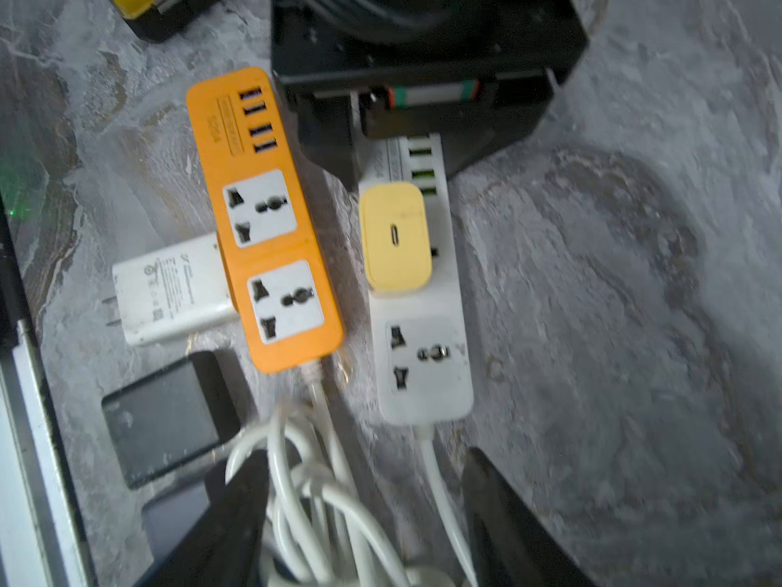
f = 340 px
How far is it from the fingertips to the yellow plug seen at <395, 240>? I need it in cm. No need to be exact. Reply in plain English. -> 8 cm.
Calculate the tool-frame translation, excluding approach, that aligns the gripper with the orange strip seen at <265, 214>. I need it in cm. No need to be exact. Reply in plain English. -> The gripper should go 6 cm left and 3 cm up.
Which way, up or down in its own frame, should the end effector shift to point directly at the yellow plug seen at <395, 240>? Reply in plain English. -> For pointing at the yellow plug seen at <395, 240>, the required vertical shift in the gripper frame is up.
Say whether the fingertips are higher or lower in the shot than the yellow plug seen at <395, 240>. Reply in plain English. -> In the shot, the fingertips appear lower than the yellow plug seen at <395, 240>.
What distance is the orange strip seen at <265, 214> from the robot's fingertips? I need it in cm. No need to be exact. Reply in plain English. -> roughly 14 cm
